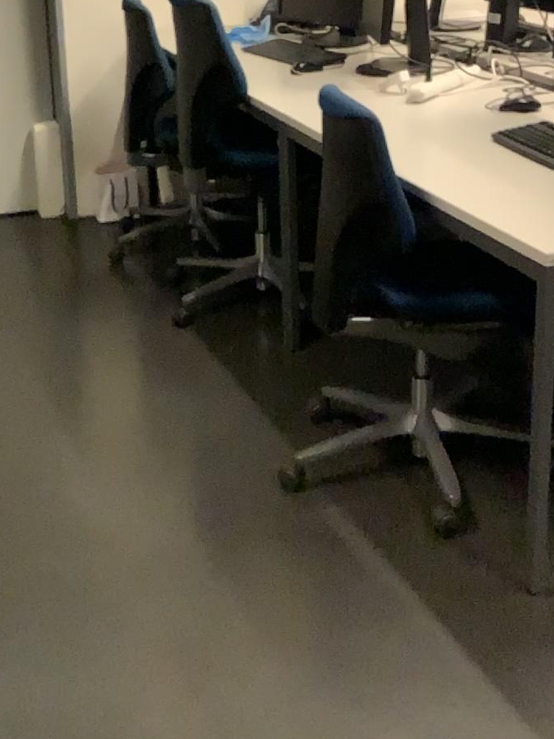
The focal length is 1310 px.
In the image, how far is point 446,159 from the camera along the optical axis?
3060 mm

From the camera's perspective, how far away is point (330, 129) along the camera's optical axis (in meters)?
2.85

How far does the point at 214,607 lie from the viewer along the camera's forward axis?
2713 mm

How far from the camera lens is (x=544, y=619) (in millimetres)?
2645

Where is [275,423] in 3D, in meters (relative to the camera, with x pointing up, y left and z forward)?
(-0.14, 0.01, 3.51)

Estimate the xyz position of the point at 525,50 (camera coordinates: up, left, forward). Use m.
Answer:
(1.06, -0.83, 4.29)

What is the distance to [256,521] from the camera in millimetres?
3022

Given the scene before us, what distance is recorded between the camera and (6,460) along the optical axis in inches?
130

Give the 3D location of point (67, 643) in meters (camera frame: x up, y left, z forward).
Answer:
(-0.53, 0.41, 2.59)

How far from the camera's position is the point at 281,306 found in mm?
4127

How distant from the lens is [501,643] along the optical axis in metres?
2.58

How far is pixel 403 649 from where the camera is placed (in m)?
2.57

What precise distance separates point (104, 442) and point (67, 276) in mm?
1318
